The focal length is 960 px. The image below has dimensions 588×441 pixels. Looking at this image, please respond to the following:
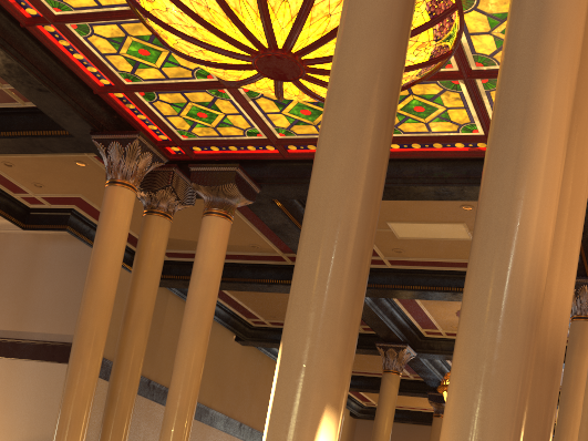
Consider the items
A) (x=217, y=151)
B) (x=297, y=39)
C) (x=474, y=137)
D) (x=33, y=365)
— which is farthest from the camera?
(x=33, y=365)

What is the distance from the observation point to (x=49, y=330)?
15443mm

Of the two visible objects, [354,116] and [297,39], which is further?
[297,39]

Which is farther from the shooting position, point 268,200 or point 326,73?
point 268,200

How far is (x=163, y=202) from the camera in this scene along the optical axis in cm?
1204

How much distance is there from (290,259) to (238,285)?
1213 millimetres

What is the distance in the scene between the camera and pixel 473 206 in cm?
1234

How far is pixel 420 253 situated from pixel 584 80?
29.7 ft

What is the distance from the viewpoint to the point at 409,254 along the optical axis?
47.1ft

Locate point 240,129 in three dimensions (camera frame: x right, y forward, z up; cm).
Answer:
(-62, 1144, 99)

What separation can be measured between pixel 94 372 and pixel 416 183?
13.7 ft

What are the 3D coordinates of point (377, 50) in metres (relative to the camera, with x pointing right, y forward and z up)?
(0.38, 4.79, 0.77)

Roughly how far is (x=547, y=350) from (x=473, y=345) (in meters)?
0.90

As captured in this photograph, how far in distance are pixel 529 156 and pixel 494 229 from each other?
1.13 feet

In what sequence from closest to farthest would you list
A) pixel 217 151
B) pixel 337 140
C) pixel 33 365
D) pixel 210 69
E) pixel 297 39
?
pixel 337 140 → pixel 297 39 → pixel 210 69 → pixel 217 151 → pixel 33 365

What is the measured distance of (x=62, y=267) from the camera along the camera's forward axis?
15.8m

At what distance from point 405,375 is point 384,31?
17639mm

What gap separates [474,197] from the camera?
11305 mm

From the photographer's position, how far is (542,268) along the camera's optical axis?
415 cm

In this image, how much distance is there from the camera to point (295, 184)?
469 inches

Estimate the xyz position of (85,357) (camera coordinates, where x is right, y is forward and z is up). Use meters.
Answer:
(-2.28, 10.62, -1.48)

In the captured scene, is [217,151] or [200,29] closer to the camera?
[200,29]

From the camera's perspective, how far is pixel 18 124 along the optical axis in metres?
12.1
